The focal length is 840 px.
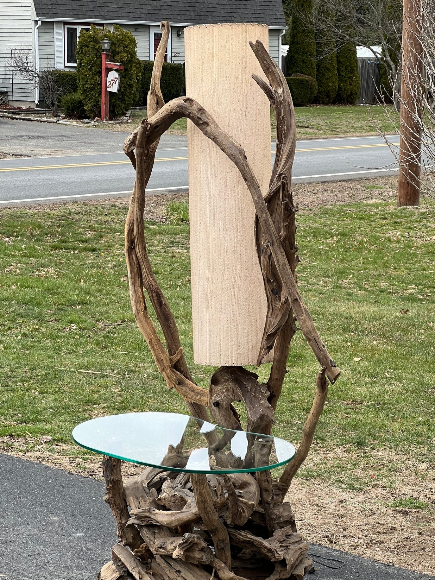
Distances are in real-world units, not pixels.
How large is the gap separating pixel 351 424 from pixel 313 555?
173cm

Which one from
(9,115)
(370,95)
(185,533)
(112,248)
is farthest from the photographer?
(370,95)

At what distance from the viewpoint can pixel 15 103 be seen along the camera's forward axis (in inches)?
1191

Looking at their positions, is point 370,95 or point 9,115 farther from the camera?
point 370,95

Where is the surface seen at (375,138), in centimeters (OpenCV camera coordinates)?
(450, -431, 2411)

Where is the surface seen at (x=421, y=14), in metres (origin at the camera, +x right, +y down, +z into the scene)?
(1.95, -2.64, 8.15)

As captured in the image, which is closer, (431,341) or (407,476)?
(407,476)

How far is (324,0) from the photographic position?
35771 millimetres

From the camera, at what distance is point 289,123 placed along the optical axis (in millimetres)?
3367

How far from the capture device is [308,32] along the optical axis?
33821 mm

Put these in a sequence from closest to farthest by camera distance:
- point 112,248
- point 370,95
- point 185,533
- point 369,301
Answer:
1. point 185,533
2. point 369,301
3. point 112,248
4. point 370,95

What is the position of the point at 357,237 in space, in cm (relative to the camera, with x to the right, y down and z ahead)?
(189, -71, 1143)

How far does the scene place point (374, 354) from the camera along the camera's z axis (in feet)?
22.5

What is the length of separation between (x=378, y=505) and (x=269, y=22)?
31450 mm

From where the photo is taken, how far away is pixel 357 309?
8222 mm

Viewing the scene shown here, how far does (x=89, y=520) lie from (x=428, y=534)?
1.66 meters

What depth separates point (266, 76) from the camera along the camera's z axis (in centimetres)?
335

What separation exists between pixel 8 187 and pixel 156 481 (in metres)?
10.5

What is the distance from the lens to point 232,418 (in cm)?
360

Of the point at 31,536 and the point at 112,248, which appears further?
the point at 112,248

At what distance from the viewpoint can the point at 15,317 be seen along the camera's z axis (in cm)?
767

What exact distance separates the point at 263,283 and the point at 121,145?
17257mm

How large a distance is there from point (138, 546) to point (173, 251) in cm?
710
